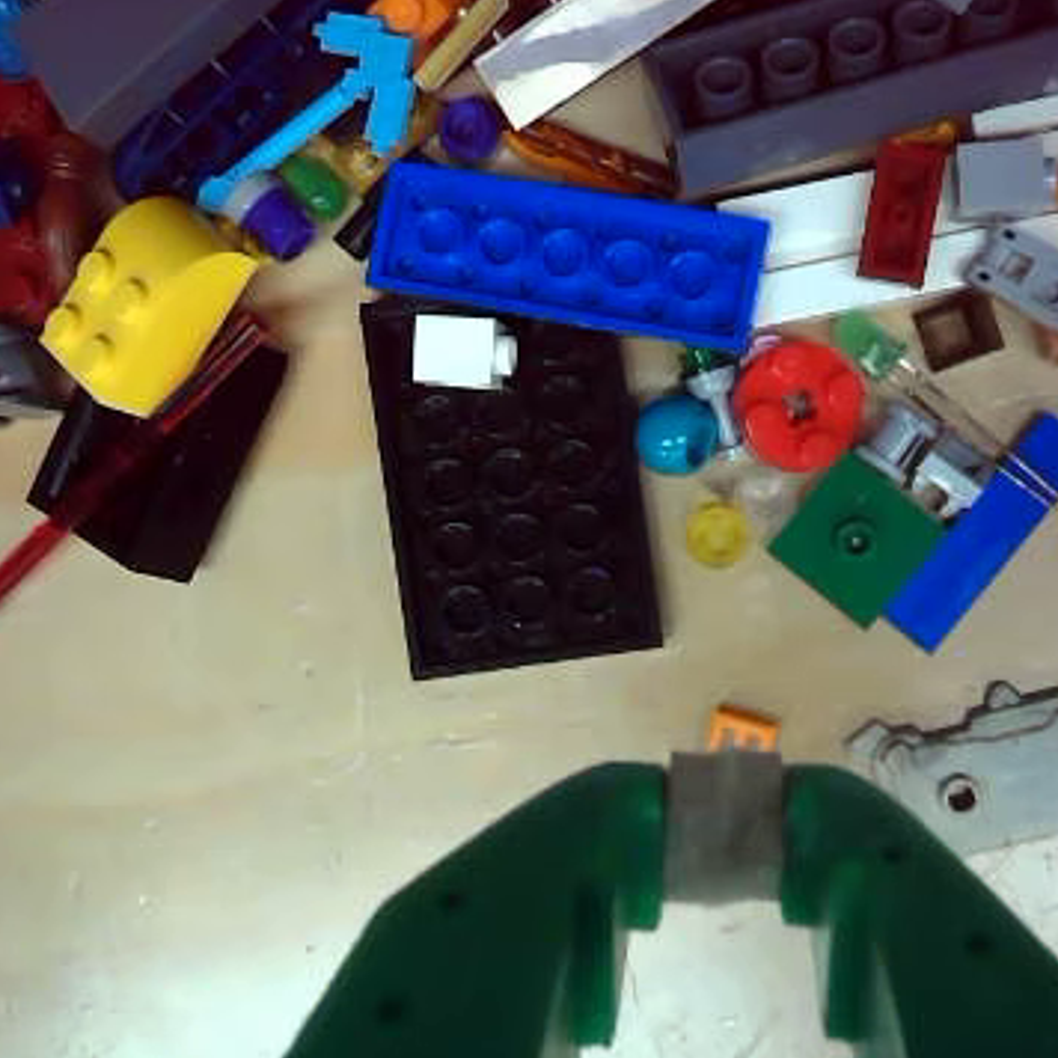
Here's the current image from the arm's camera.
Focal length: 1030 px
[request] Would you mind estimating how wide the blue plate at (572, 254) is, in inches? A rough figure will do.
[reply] 1 inch
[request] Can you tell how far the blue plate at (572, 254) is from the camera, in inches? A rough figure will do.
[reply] 7 inches
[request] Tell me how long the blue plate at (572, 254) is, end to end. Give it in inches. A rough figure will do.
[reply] 3 inches
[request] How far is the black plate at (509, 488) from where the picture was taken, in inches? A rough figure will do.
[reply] 8 inches
